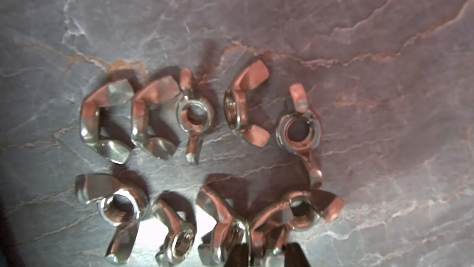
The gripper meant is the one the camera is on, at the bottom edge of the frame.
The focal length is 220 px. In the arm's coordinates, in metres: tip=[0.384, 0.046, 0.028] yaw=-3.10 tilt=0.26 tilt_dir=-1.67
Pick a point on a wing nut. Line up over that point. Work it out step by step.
Wing nut: at (293, 211)
Going straight down, the gripper lands at: (264, 242)
Error right in the image ≈ 0.014 m
Error up in the image ≈ 0.012 m
Image right, in the arm's axes = (cos(yaw), sin(yaw)) = (cos(-3.10), sin(-3.10)) = (-0.999, -0.042)
Image up, in the arm's axes = (-sin(yaw), cos(yaw)) = (0.042, -0.999)
Move = error right × image right + error up × image up = 0.014 × (-0.999, -0.042) + 0.012 × (0.042, -0.999) = (-0.013, -0.013) m
Goal = tip + move = (0.384, 0.046) + (-0.013, -0.013) = (0.371, 0.033) m
Length of the move = √((-0.013)² + (-0.013)²) = 0.018 m
Lined up before the move (within 0.02 m)? 0.018 < 0.02, so yes
